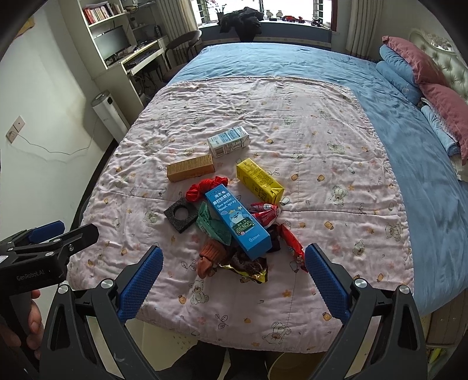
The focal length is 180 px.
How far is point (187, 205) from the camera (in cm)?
41.9
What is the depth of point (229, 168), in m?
0.474
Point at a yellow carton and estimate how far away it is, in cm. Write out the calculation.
Position in the image: (259, 180)
Opposite edges: (251, 191), (268, 173)
Size in pixels = sqrt((268 - 251)^2 + (191 - 173)^2) = 25 px
Real size ≈ 5.9 cm
Depth = focal length * real size / size in pixels = 180 * 5.9 / 25 = 42.5 cm
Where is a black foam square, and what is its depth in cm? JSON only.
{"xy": [181, 214], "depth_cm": 42.1}
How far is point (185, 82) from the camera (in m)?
0.795
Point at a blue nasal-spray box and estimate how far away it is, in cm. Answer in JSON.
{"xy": [238, 224], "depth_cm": 31.6}
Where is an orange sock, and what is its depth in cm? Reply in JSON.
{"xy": [211, 256], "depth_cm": 33.5}
